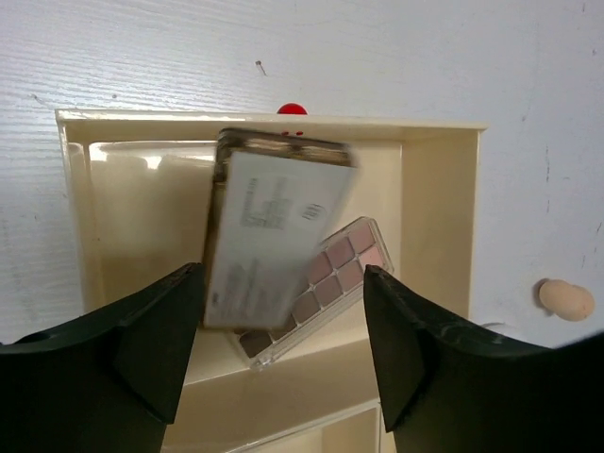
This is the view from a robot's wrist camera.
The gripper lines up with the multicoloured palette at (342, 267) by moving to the right.
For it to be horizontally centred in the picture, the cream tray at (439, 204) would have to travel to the left.
